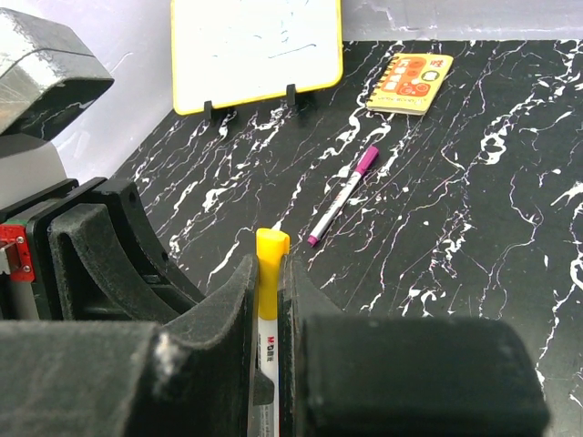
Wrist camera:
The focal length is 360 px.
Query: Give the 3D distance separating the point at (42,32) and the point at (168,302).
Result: ~11.0cm
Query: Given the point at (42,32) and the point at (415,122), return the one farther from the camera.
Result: the point at (415,122)
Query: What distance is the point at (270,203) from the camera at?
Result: ~44.7cm
